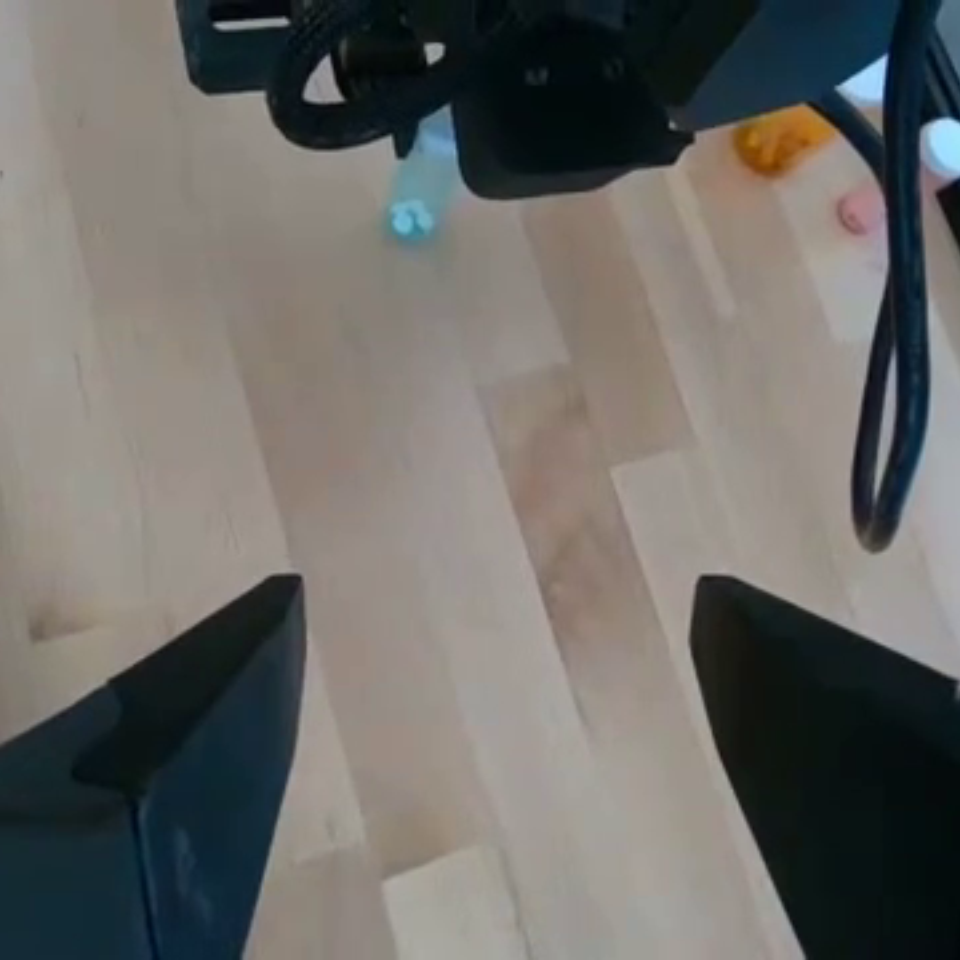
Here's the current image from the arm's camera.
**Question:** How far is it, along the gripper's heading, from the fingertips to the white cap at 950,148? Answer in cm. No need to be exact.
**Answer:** 32 cm

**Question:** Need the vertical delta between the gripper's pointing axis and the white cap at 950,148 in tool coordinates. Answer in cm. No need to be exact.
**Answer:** Up by 6 cm

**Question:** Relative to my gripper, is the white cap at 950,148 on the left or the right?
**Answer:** Right

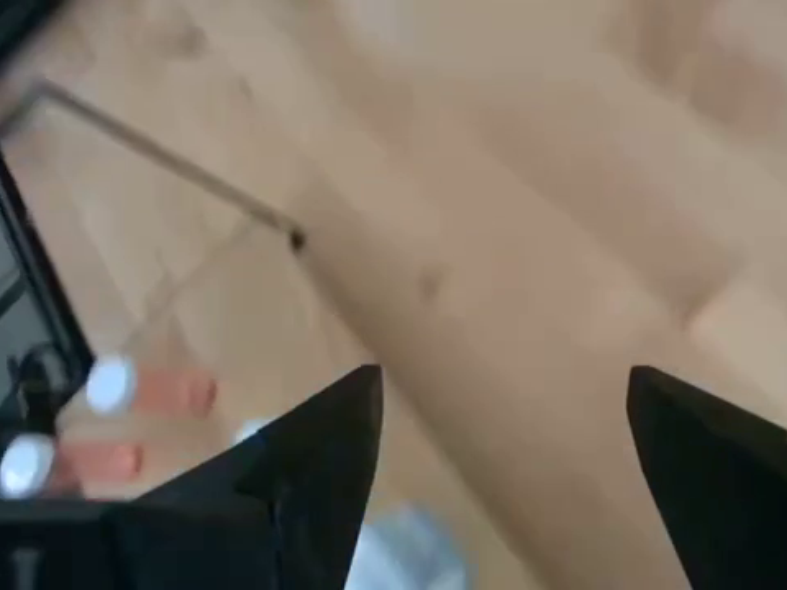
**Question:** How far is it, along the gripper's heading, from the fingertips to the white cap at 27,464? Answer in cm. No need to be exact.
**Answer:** 12 cm

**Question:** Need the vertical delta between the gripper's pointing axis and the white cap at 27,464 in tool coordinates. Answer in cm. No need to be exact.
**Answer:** Down by 12 cm

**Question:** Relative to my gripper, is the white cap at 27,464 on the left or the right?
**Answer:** Left

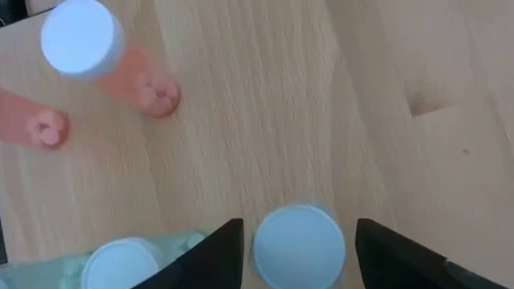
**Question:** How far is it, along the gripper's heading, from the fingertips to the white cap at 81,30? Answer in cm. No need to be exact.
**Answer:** 2 cm

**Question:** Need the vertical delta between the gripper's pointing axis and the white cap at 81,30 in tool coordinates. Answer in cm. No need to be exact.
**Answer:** Up by 6 cm

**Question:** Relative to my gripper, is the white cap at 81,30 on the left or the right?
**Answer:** Left

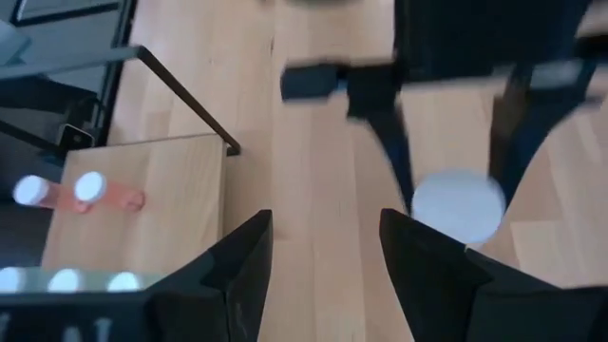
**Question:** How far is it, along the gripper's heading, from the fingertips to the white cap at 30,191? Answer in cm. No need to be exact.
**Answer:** 16 cm

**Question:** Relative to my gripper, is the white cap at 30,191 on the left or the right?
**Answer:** Left

